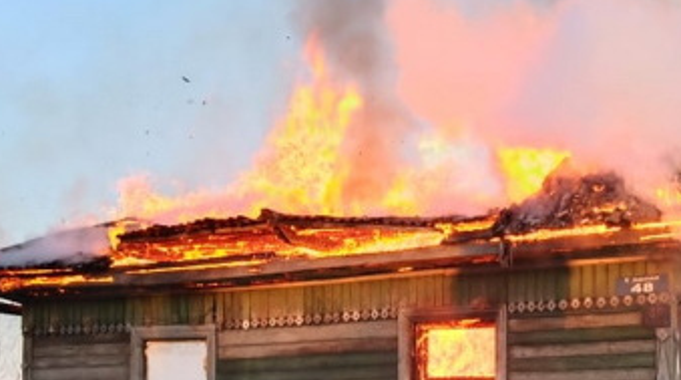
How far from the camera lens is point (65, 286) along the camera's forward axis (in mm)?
14180

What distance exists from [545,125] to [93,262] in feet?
17.2

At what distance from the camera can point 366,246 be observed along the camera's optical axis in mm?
12141

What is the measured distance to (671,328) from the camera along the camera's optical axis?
1063cm

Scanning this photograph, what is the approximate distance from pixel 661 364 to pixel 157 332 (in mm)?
5711

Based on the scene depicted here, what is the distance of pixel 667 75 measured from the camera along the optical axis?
1146 centimetres

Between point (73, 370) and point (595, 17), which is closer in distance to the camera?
point (595, 17)

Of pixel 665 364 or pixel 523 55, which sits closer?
pixel 665 364

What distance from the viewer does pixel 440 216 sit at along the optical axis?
11.7m

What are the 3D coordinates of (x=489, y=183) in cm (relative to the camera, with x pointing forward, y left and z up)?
(1204, -144, 6)

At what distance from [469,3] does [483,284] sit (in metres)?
3.34

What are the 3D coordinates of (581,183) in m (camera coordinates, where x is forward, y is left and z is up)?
(11.18, -2.19, 0.06)

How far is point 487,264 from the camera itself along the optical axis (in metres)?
11.5

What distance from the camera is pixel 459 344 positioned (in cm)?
1200

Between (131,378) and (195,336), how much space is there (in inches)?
36.1

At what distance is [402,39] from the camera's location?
13.7 m

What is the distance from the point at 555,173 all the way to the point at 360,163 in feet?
7.89

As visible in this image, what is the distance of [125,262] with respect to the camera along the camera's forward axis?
1378 cm

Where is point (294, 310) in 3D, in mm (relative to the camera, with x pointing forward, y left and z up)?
(12946, 472, -1247)

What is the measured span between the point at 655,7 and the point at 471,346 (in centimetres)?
377
